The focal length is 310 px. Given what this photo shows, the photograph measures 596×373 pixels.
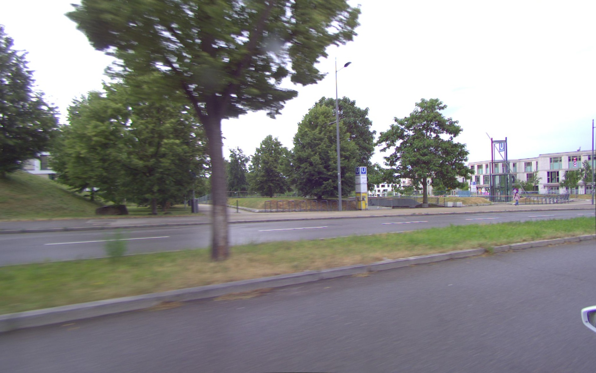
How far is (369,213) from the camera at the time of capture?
59.6 feet

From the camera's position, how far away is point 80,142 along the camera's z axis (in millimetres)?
14714

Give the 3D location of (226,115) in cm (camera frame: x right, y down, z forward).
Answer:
(-148, -140, 610)

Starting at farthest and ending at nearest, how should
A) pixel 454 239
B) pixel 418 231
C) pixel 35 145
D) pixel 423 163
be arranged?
1. pixel 423 163
2. pixel 35 145
3. pixel 418 231
4. pixel 454 239

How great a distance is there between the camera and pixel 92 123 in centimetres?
1418

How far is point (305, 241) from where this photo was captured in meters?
7.80

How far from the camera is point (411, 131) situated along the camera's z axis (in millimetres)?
34497

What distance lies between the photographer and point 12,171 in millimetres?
21689

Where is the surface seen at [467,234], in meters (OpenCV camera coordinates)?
(4.76, 1.24, 8.73)

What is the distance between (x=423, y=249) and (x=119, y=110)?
1493 centimetres

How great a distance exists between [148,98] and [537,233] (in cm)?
1092

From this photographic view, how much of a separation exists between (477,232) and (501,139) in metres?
59.4

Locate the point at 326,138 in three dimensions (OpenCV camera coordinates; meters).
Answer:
(2.40, -4.47, 28.26)

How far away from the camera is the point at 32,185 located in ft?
66.6

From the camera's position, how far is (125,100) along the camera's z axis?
16.8 feet

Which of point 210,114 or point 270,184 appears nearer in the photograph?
point 210,114

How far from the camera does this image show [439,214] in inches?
741

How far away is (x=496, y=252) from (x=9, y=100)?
25036 mm

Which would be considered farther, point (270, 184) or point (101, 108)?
point (270, 184)

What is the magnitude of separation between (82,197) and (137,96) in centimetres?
2522

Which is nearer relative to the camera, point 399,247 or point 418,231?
point 399,247

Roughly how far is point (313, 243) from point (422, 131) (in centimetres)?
2940

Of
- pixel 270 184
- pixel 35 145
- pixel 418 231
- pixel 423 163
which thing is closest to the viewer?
pixel 418 231
